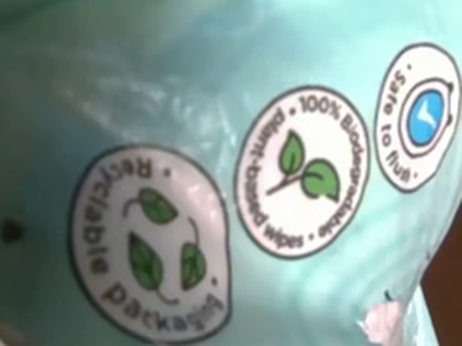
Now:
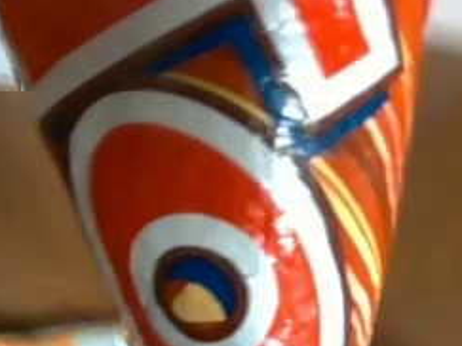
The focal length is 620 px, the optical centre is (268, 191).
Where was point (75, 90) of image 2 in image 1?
moved
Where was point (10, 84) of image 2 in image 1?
hidden
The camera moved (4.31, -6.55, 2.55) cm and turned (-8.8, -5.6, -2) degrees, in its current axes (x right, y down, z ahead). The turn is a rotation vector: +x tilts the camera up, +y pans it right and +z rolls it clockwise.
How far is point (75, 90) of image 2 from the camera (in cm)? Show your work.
In image 1: it moved, so can't triangulate
Estimated depth: about 5.7 cm
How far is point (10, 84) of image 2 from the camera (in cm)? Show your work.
In image 1: hidden, so can't triangulate
Estimated depth: about 49.0 cm
